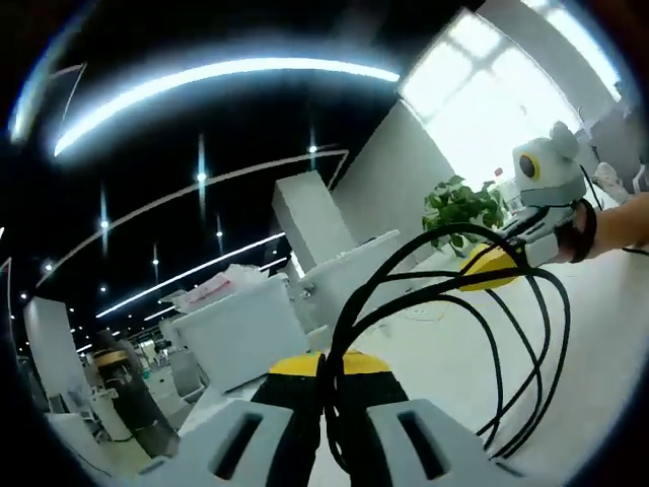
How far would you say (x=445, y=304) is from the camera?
1.501 feet

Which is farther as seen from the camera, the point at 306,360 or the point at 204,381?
the point at 204,381

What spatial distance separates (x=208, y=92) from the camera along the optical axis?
1444mm

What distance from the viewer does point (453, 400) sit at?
0.537 feet

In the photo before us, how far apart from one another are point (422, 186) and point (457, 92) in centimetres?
139.4

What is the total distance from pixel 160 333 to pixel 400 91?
26.448ft

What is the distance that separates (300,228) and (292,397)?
3.006 meters

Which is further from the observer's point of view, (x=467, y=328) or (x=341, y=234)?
(x=341, y=234)

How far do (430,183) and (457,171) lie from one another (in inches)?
17.63

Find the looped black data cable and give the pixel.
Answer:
[477, 304]

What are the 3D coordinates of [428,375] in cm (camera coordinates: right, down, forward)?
(13.8, 18.3, 24.1)

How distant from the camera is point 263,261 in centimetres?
547.6

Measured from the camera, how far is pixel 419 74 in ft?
6.176

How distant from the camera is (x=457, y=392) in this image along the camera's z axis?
0.566 ft

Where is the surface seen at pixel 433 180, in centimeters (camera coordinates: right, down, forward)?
(132.4, -87.1, 245.3)

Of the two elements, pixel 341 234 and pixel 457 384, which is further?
pixel 341 234

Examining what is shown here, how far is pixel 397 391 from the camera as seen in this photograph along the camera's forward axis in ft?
0.204

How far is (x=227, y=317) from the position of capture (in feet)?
1.877
